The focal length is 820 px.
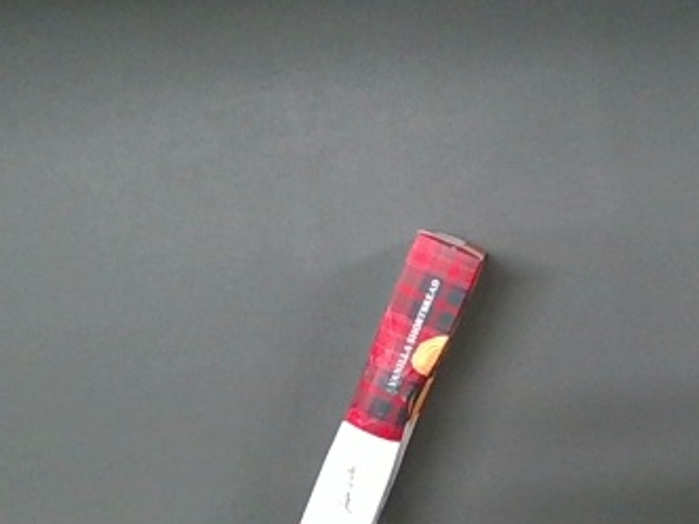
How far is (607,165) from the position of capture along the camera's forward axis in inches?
21.03

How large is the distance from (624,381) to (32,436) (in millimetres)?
422

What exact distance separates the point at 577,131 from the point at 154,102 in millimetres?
286

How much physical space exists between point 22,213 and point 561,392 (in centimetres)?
39.3

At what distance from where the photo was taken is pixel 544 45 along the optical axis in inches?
21.22

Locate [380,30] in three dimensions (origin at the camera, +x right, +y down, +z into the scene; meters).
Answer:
(0.022, -0.152, 0.558)

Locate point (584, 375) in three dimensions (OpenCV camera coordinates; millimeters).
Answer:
(161, 78, 542)

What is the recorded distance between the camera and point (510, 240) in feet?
1.795

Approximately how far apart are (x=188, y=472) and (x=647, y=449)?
326mm

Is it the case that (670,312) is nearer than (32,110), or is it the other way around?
(670,312)

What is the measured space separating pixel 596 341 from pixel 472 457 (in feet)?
0.389

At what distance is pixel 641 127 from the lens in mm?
529

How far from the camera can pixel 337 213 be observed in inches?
22.30

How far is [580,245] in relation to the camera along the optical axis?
539 mm

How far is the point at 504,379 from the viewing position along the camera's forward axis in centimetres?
55.3

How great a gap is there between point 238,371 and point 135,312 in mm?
82

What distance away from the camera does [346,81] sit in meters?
0.562

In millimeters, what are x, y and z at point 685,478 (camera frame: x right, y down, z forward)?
(234, 151, 534)

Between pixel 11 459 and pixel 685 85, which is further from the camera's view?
pixel 11 459

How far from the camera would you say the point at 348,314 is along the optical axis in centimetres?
56.9

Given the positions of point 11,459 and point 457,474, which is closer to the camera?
point 457,474
